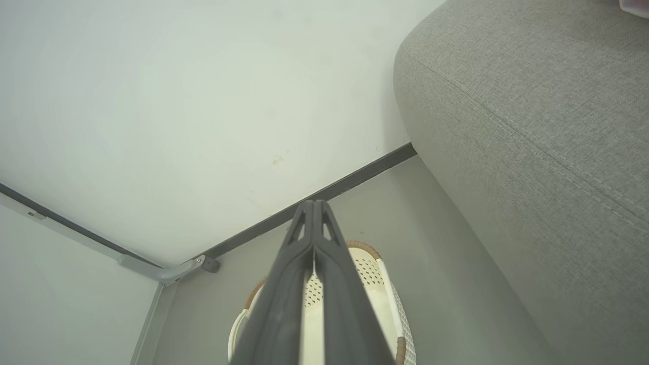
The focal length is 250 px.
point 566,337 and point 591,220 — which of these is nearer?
point 591,220

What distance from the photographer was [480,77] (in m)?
0.241

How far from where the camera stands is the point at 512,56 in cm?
21.8

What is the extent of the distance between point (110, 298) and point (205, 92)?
27.59 inches

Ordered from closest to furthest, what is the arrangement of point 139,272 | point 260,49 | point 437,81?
point 437,81
point 260,49
point 139,272

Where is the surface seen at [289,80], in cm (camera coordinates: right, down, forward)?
(-7.8, -25.4, 51.7)

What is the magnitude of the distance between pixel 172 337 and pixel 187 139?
65.0cm

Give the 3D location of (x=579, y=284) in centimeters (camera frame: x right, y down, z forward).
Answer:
(17.5, 5.7, 16.3)

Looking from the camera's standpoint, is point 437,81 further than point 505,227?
Yes

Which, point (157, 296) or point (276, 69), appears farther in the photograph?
point (157, 296)

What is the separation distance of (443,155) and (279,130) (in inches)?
15.50

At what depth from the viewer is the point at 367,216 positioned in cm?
64.9

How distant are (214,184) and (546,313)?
0.718m

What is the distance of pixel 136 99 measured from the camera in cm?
51.3

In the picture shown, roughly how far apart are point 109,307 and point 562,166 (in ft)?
3.426

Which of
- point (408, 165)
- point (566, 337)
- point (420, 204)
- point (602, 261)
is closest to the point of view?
point (602, 261)

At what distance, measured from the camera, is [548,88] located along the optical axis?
0.598 feet

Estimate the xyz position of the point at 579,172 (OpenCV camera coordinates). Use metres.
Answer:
(0.164, -0.019, 0.153)

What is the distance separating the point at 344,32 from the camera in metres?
0.462

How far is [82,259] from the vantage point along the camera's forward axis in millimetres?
707

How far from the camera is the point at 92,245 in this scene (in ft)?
2.441

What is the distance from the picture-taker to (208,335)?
70.6 cm

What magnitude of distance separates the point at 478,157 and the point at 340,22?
37.6cm
